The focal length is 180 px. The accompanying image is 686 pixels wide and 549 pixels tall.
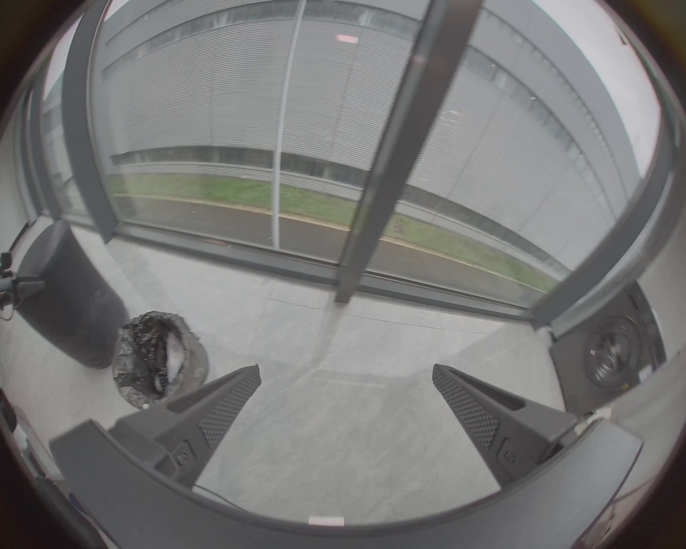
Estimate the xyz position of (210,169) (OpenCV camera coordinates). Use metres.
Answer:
(-0.479, -0.387, 0.528)

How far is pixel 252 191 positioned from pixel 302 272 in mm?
371

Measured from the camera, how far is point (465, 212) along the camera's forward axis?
0.576m

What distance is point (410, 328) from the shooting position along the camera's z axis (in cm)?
74.7

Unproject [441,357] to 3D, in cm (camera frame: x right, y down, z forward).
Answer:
(42.1, 34.6, 69.0)

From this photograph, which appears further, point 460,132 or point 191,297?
point 191,297

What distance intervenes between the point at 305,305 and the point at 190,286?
1.607 feet

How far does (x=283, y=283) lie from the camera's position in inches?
29.51

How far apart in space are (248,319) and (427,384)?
2.335ft

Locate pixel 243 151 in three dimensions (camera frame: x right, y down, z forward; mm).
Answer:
(-321, -403, 486)

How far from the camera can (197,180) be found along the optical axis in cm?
55.8

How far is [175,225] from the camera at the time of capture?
716 millimetres

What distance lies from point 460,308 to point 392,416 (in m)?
0.643

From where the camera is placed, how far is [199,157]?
19.28 inches

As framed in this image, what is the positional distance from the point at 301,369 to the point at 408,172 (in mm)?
632

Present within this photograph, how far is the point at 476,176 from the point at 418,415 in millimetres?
828

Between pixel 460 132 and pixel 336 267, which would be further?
pixel 336 267

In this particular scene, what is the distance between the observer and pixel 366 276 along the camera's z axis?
816 millimetres

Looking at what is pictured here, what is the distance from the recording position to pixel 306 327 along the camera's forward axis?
0.659 meters

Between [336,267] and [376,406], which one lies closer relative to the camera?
[376,406]

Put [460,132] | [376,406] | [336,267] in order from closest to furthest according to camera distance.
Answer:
[460,132] < [376,406] < [336,267]

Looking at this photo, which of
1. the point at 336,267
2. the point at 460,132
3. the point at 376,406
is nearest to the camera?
the point at 460,132

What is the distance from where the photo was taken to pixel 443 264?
30.43 inches
